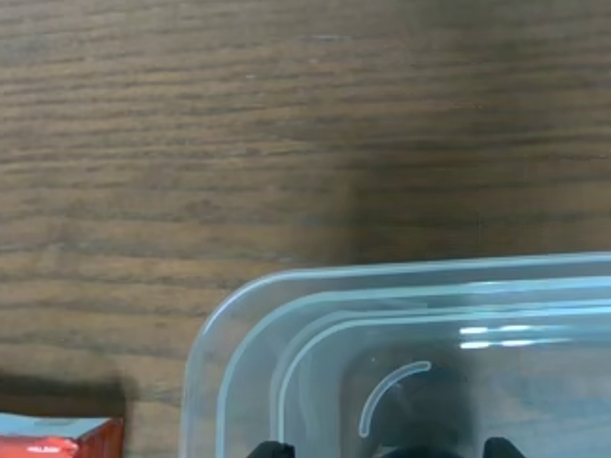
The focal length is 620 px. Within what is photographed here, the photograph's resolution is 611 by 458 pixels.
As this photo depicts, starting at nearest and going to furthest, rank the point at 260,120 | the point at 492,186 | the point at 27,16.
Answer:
1. the point at 492,186
2. the point at 260,120
3. the point at 27,16

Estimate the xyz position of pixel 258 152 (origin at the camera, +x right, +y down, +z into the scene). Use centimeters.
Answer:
(-1.6, -2.6, 21.7)

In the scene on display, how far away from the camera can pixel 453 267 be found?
0.637ft

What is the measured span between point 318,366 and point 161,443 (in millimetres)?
57

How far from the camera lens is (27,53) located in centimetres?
24.3

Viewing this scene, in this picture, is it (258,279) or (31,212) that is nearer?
(258,279)

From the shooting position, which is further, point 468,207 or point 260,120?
point 260,120

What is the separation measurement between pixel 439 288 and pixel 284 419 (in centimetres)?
6.5

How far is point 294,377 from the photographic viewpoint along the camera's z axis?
7.79 inches

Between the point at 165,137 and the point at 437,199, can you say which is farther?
the point at 165,137

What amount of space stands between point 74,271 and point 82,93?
66 millimetres

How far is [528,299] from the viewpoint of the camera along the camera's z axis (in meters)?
0.187

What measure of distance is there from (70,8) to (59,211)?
79mm

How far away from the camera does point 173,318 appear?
0.210 metres

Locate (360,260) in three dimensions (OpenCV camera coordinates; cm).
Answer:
(1.8, 1.0, 20.2)

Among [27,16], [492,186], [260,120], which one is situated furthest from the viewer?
[27,16]

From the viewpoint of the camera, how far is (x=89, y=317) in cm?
21.6

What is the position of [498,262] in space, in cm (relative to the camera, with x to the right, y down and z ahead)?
(6.2, 1.1, 19.2)

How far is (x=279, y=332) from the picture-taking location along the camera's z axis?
20.2 cm

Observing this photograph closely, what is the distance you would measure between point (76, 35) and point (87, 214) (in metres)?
0.070

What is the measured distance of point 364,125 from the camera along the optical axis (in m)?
0.212

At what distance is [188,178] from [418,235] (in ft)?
0.271

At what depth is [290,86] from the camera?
22.1cm
